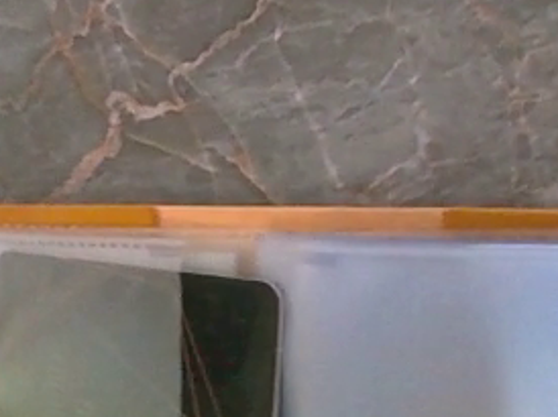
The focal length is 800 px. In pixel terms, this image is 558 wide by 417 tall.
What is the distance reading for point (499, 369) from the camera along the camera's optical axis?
0.09m

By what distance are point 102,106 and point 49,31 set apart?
0.65 inches

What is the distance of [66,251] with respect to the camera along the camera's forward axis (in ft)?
0.41

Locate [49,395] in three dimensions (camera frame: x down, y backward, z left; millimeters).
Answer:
(29, -124, 35)

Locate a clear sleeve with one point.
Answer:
[554,385]

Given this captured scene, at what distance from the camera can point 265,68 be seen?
0.11 m

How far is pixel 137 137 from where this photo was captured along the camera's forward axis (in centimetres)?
12.1

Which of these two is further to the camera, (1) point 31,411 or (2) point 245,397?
(1) point 31,411

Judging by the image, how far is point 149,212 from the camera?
118 millimetres

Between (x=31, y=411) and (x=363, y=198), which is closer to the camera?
(x=363, y=198)

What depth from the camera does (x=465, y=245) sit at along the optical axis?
0.09m

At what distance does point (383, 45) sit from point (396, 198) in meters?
0.02

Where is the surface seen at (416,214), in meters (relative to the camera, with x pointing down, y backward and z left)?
(0.001, -0.097, -0.017)

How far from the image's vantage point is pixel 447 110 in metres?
0.10

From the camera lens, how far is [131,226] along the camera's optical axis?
0.393ft

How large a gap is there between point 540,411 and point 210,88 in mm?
62

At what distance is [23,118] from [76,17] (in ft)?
0.06

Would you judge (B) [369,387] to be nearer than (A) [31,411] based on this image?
Yes
